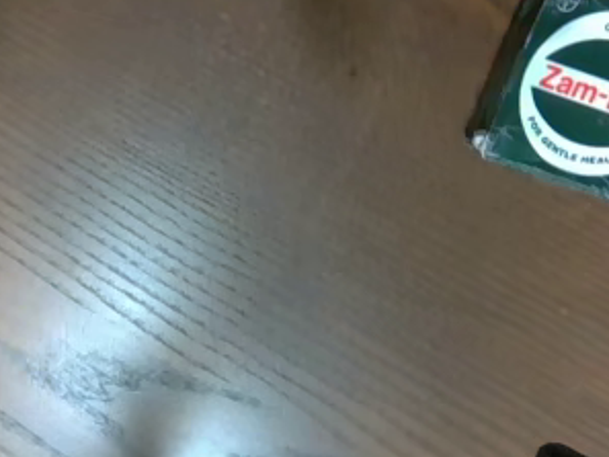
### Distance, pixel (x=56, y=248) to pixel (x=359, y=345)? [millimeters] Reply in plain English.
I'd say 141 millimeters.

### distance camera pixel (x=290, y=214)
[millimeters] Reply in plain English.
It's 283 millimeters away.

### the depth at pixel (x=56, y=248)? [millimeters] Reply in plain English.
About 284 millimeters.

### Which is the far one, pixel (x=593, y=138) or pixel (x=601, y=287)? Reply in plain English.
The more distant is pixel (x=601, y=287).

